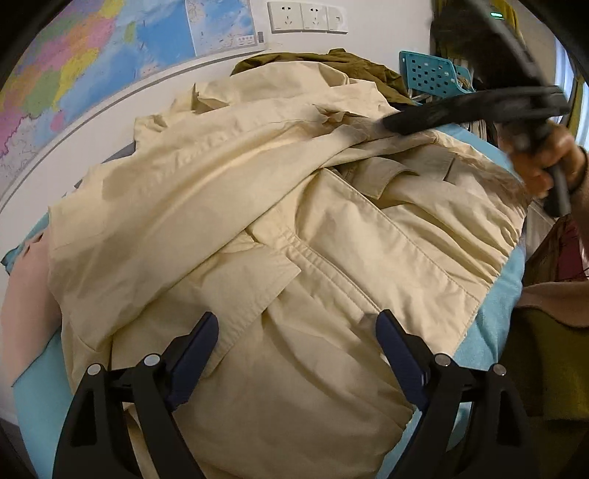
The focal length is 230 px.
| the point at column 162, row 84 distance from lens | 277mm. |
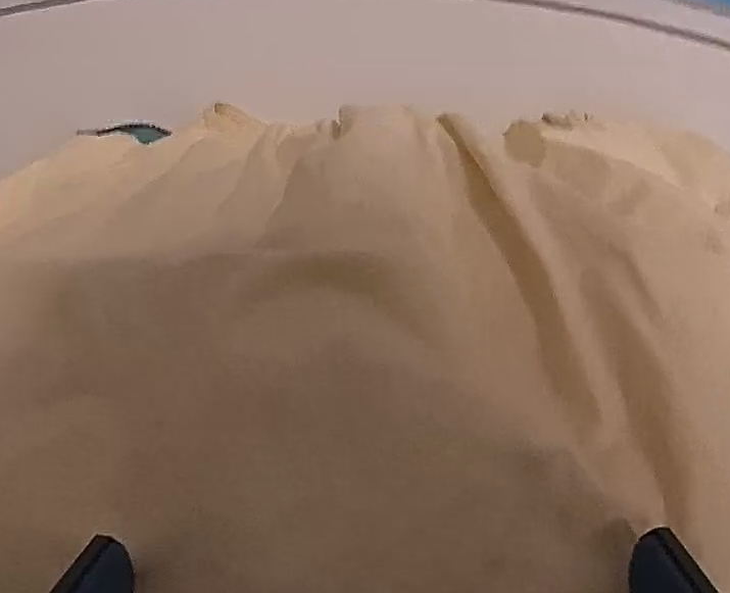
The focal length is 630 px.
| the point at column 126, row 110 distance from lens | 336mm. |
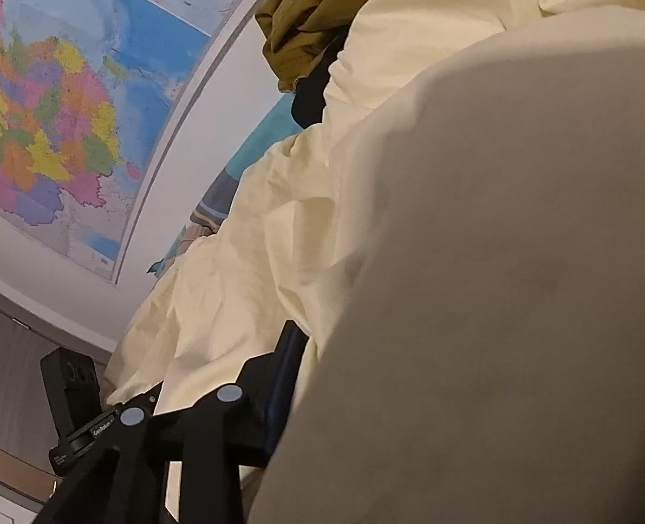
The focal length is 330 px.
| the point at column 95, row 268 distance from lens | 741mm. |
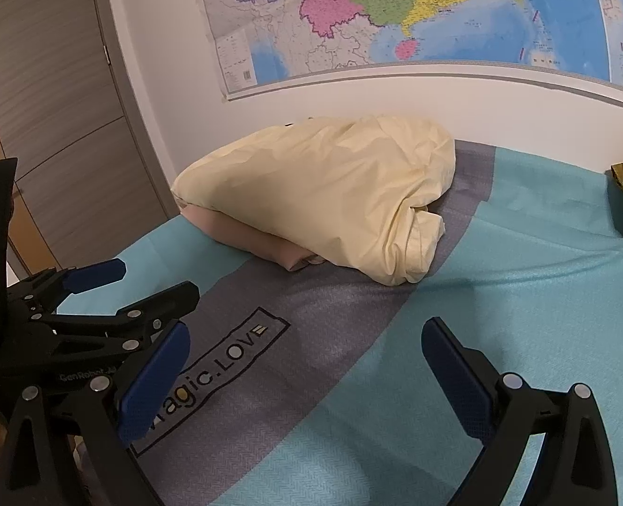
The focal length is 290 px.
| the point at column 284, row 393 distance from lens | 164mm. |
